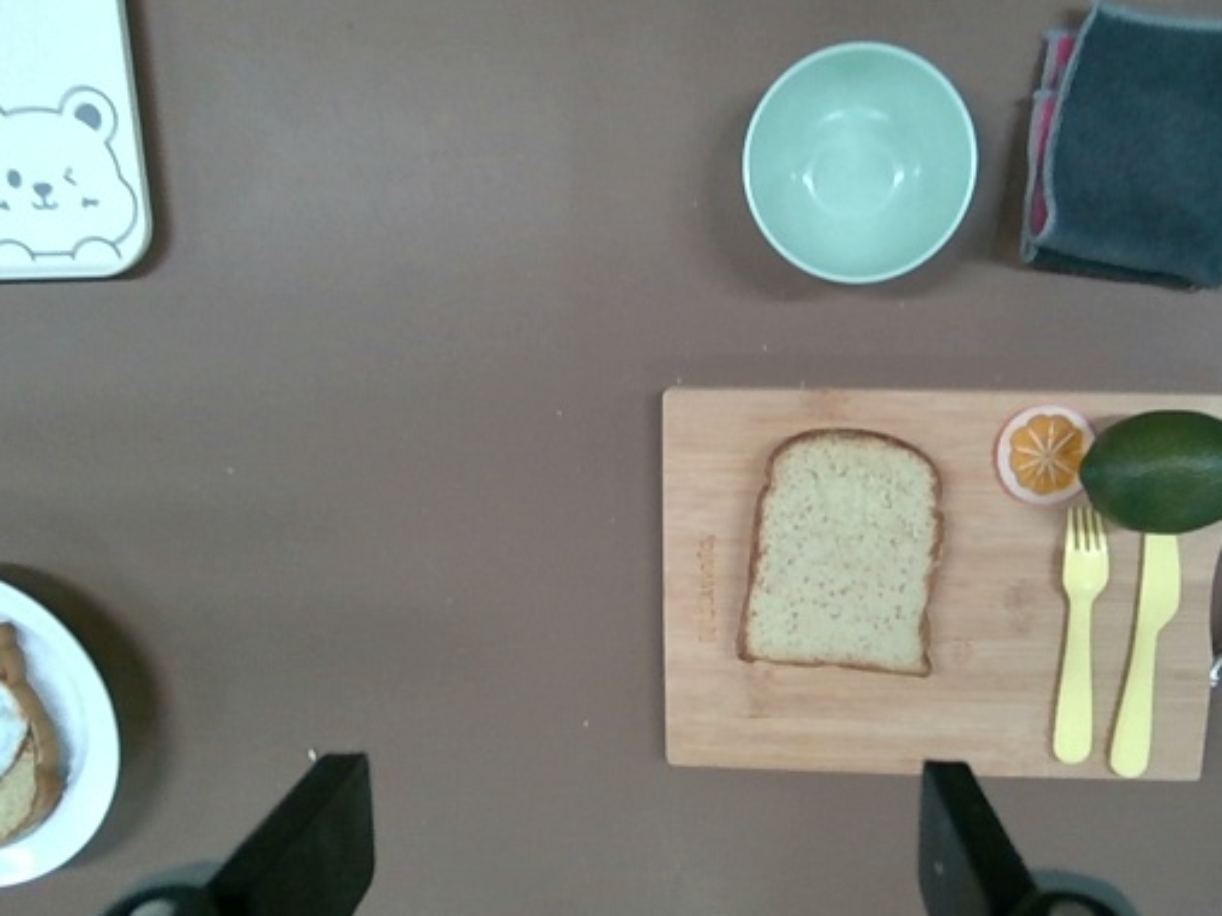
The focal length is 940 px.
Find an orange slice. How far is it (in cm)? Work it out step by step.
Location: (1040, 449)
Edges: (1044, 406), (1044, 502)
Apparent span = 502 - 406 = 96 px
Real span: about 5.6 cm
Depth = focal length * real span / apparent span = 940 * 5.6 / 96 = 54.8 cm
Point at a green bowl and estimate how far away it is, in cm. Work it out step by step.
Location: (859, 148)
Edges: (859, 42), (859, 283)
Apparent span = 283 - 42 = 241 px
Real span: about 12.2 cm
Depth = focal length * real span / apparent span = 940 * 12.2 / 241 = 47.6 cm
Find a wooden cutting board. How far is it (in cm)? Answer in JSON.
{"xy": [982, 709], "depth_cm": 56.8}
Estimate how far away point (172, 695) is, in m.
0.62
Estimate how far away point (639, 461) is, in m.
0.57
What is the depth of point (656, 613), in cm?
58.7
